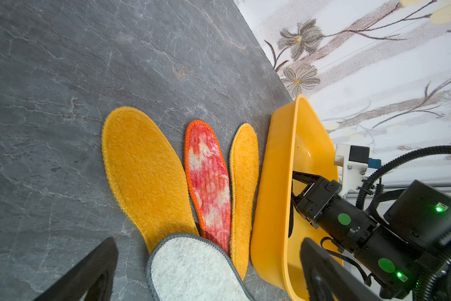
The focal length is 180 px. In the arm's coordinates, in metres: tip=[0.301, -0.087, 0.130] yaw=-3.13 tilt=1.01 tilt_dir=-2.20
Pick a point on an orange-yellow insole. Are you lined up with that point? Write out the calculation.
Orange-yellow insole: pixel (145, 171)
Spot straight below the gripper: (129, 226)
Error right in the picture ≈ 0.008 m
Error up in the picture ≈ 0.051 m
Picture right, in the arm's axes = (cos(yaw), sin(yaw)) = (cos(-3.13), sin(-3.13)) = (-1.000, -0.012)
Picture up, in the arm's axes = (-sin(yaw), cos(yaw)) = (0.012, -1.000)
Move = error right × picture right + error up × picture up = 0.008 × (-1.000, -0.012) + 0.051 × (0.012, -1.000) = (-0.007, -0.051) m
Goal = tip + move = (0.301, -0.087) + (-0.007, -0.051) = (0.294, -0.138) m
Distance to move = √((-0.007)² + (-0.051)²) = 0.051 m
Lined up (within 0.02 m)? 0.051 ≥ 0.02, so no
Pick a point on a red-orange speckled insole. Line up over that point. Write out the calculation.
Red-orange speckled insole: pixel (207, 170)
Spot straight below the gripper: (129, 226)
Error right in the picture ≈ 0.094 m
Error up in the picture ≈ 0.061 m
Picture right, in the arm's axes = (cos(yaw), sin(yaw)) = (cos(-3.13), sin(-3.13)) = (-1.000, -0.012)
Picture up, in the arm's axes = (-sin(yaw), cos(yaw)) = (0.012, -1.000)
Move = error right × picture right + error up × picture up = 0.094 × (-1.000, -0.012) + 0.061 × (0.012, -1.000) = (-0.093, -0.062) m
Goal = tip + move = (0.301, -0.087) + (-0.093, -0.062) = (0.208, -0.149) m
Distance to move = √((-0.093)² + (-0.062)²) = 0.112 m
Already lined up (within 0.02 m)? 0.112 ≥ 0.02, so no
